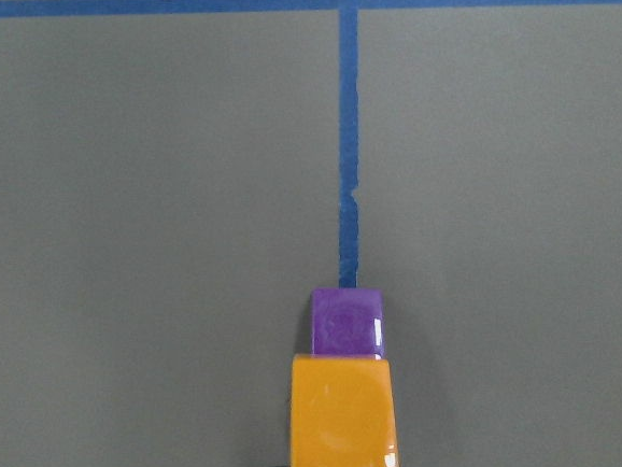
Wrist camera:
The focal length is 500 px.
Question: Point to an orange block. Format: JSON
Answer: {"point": [343, 419]}

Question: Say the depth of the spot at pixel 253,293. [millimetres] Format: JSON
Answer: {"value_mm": 247}

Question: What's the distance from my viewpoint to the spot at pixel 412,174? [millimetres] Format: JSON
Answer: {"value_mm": 252}

